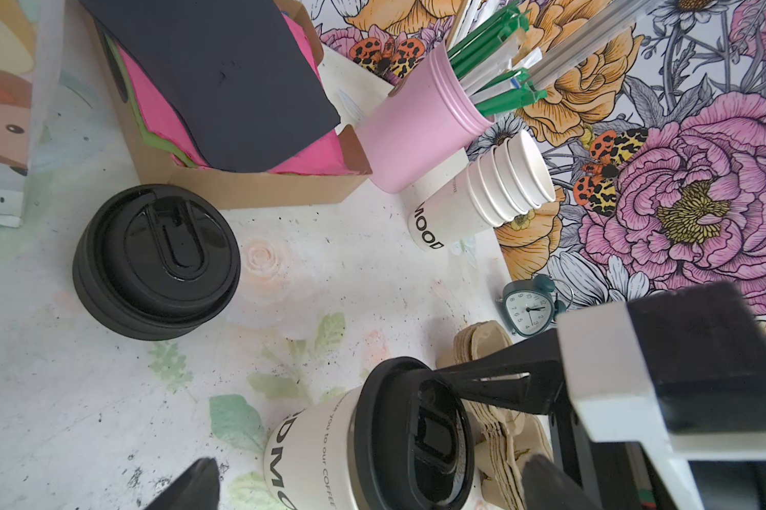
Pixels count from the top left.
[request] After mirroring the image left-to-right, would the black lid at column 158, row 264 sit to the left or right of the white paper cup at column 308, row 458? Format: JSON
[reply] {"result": "right"}
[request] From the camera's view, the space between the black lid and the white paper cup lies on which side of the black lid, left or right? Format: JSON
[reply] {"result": "right"}
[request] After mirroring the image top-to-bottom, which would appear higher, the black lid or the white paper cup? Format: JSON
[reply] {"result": "the white paper cup"}
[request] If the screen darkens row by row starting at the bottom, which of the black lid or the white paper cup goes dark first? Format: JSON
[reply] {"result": "the white paper cup"}
